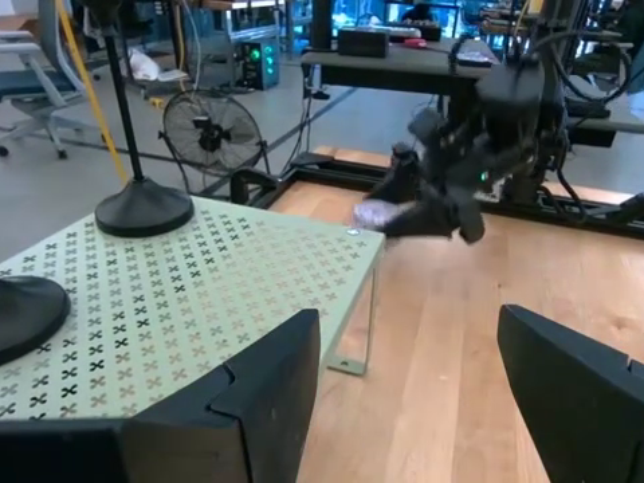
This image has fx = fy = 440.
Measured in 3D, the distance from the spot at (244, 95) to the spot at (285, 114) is 68.5 cm.
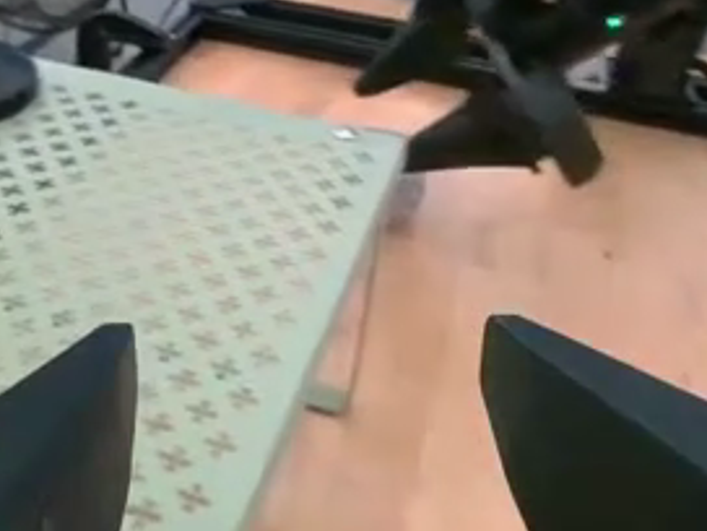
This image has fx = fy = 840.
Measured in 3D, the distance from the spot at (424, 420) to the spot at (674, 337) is 15.7 cm.
